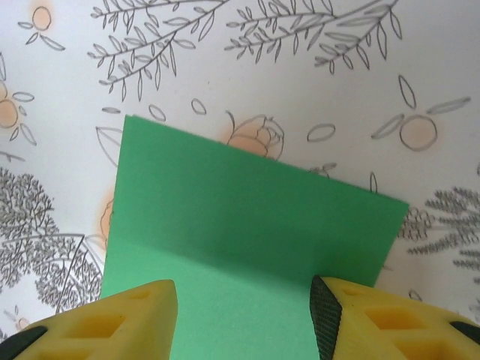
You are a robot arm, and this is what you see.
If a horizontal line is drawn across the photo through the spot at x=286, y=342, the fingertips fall above it.
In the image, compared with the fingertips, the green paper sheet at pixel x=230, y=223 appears higher.
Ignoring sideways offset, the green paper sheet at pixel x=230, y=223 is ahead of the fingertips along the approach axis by 1.5 centimetres.
